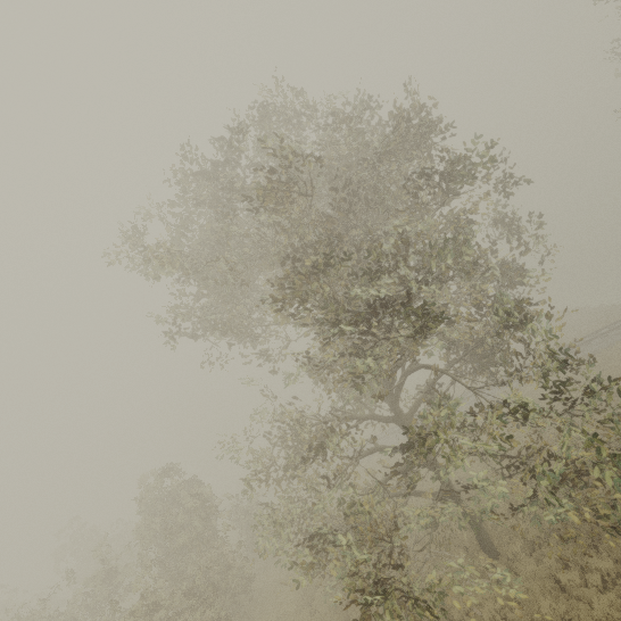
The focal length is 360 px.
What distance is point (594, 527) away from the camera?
8802 mm

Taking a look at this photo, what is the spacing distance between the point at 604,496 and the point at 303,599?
503 inches

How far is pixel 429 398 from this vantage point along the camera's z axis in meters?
12.4

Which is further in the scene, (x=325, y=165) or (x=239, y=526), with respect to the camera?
(x=239, y=526)

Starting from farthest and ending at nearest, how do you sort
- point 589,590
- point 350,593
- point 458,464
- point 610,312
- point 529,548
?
1. point 610,312
2. point 529,548
3. point 589,590
4. point 350,593
5. point 458,464

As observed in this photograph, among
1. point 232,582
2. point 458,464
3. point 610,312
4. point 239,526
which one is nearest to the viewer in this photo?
point 458,464

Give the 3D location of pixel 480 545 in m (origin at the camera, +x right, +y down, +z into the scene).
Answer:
(5.55, 7.56, 12.00)

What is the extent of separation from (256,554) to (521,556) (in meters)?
16.6

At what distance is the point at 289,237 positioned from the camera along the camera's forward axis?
32.2 feet

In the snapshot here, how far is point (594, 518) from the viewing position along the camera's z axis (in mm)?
8268

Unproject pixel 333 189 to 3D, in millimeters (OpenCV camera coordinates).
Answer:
(565, -2912, 8477)

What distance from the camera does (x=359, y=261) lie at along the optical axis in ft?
30.0

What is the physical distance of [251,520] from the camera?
22.0 m

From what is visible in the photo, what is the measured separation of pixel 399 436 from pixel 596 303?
106 feet

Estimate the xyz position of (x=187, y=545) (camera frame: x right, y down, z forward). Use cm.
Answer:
(-514, 977, 1604)

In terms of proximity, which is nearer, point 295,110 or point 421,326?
point 421,326

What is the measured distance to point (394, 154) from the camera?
10283 mm

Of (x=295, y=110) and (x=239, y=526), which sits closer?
(x=295, y=110)

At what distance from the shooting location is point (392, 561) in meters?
9.72
